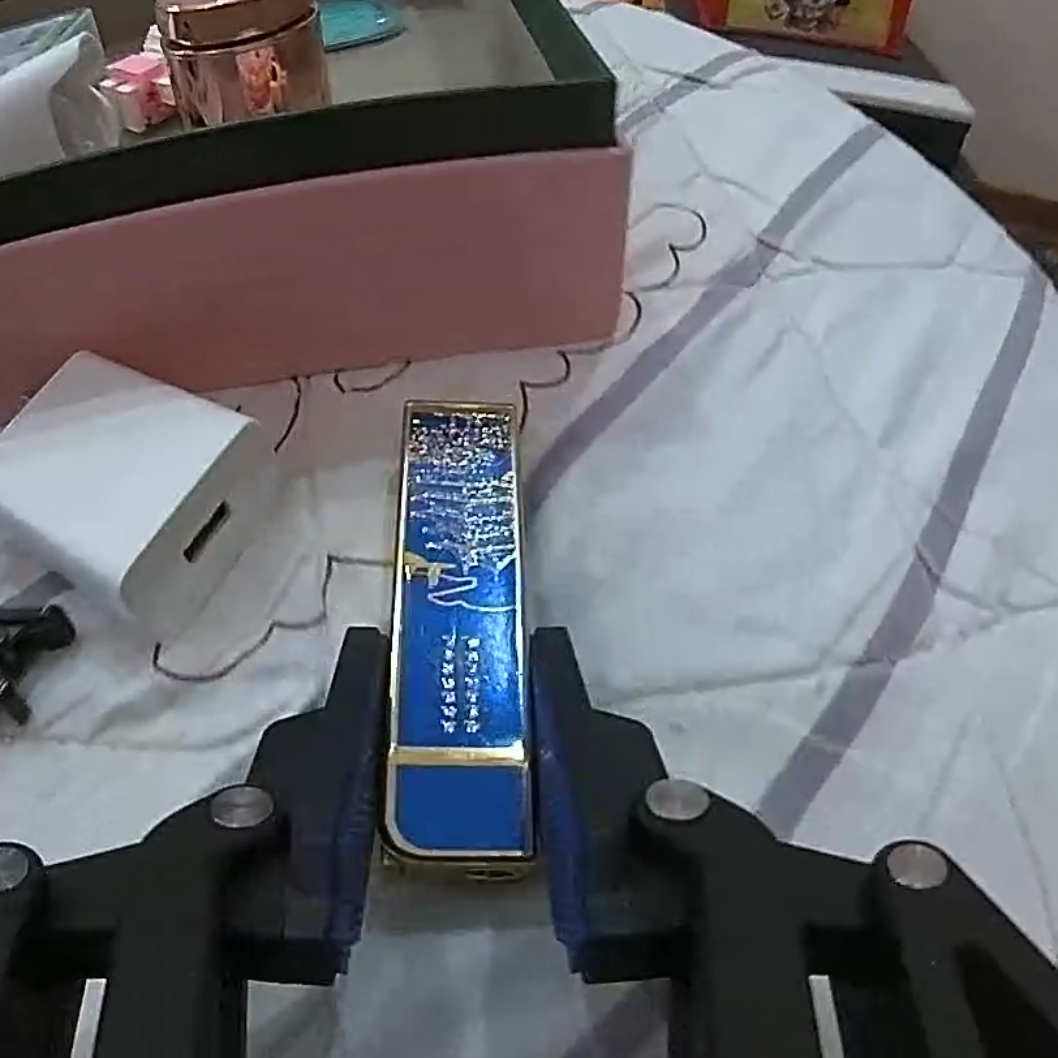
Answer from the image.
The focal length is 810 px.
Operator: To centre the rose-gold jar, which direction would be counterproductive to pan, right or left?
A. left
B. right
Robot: B
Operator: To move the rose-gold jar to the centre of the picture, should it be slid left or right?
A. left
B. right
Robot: B
